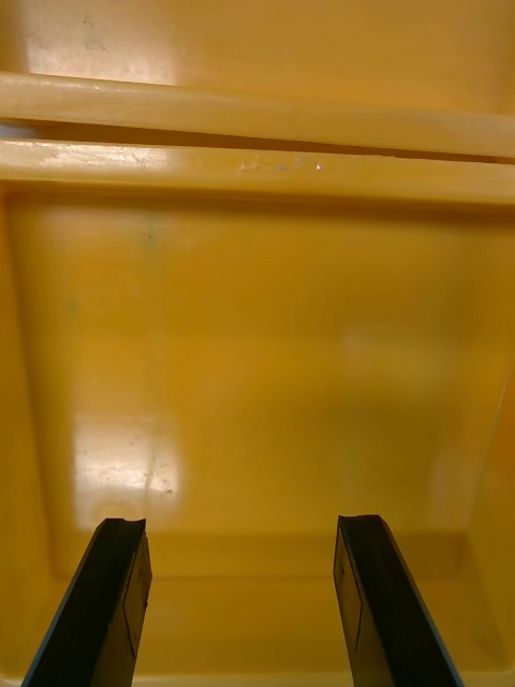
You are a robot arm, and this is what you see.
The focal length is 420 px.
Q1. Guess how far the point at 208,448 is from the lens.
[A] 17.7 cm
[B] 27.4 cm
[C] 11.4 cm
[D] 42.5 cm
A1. B

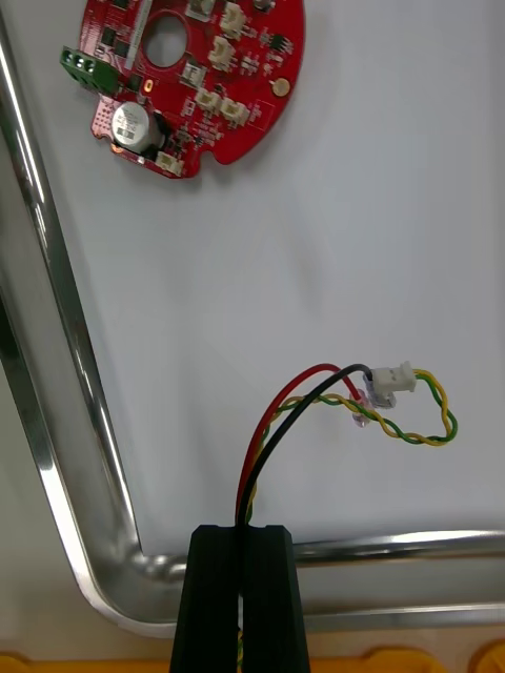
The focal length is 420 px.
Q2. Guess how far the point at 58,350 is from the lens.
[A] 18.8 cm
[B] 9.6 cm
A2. A

